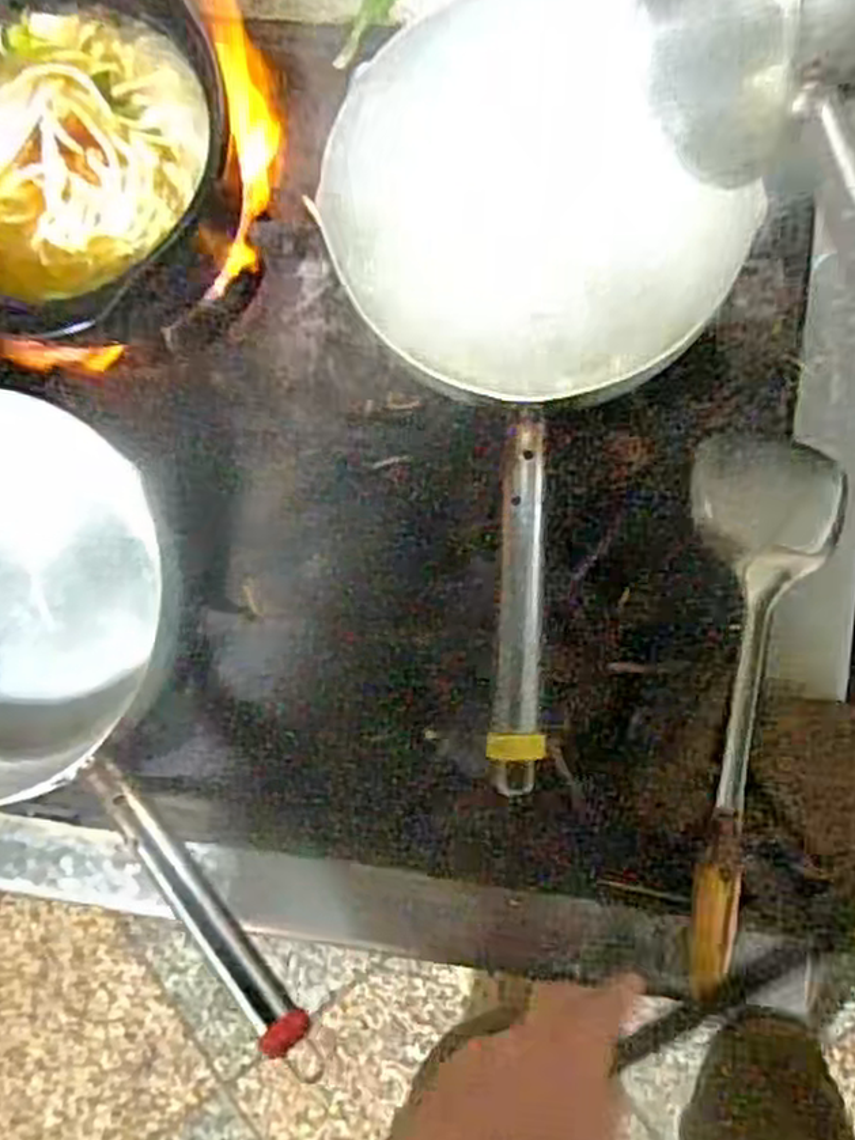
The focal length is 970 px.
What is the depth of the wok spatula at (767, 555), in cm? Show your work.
Edges: (728, 436), (720, 981)
Real span ≈ 32.2 cm
Apparent span = sqrt((728 - 720)^2 + (981 - 436)^2) = 545 px
Distance from the camera = focal length * real span / apparent span = 970 * 32.2 / 545 = 57.3 cm
